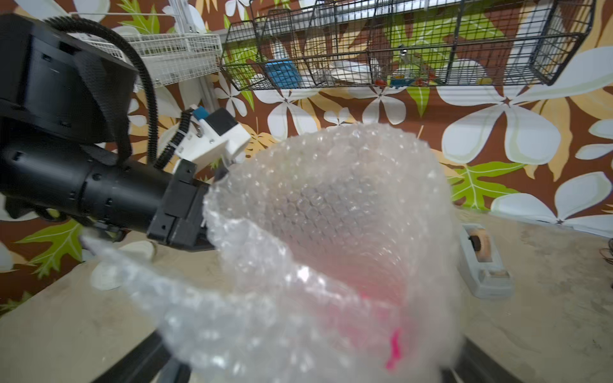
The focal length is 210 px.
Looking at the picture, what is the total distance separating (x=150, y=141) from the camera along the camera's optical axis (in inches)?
8.06

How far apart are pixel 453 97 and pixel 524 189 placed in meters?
0.242

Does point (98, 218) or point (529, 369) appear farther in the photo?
point (529, 369)

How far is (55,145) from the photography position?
16.0 cm

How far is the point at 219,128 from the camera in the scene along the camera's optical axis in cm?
23.4

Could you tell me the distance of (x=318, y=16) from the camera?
466 mm

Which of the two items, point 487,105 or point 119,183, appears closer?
point 119,183

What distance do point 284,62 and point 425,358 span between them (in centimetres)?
44.1

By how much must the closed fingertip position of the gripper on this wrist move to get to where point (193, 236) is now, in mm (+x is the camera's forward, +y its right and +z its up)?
(67, -85, 19)

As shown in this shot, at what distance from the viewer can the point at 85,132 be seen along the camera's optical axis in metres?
0.157

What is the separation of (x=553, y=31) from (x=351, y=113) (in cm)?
35.1

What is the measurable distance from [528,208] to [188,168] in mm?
660

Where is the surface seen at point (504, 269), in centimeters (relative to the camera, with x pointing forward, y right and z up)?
(34.0, 31.6, -11.6)

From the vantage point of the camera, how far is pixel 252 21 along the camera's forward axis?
532 millimetres

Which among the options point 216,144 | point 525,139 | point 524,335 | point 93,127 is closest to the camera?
point 93,127

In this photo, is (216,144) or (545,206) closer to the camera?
(216,144)

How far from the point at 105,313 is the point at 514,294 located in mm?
718

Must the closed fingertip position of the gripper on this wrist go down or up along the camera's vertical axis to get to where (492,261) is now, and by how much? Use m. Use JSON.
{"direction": "down", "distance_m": 0.057}

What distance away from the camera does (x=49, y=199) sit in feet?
0.518

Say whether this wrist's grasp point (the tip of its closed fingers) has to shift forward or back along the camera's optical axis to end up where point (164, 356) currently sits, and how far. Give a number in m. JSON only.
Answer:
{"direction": "back", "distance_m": 0.025}

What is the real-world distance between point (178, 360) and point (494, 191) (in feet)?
2.078

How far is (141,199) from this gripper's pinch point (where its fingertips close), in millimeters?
163

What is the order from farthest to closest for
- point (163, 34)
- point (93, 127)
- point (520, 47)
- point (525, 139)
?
point (163, 34)
point (525, 139)
point (520, 47)
point (93, 127)

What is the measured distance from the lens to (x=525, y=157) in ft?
1.416

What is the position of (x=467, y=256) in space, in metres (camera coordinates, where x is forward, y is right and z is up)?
(0.363, 0.274, -0.103)

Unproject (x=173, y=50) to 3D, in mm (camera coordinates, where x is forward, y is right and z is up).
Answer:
(623, -380, 381)

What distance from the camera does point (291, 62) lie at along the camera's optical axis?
404 mm
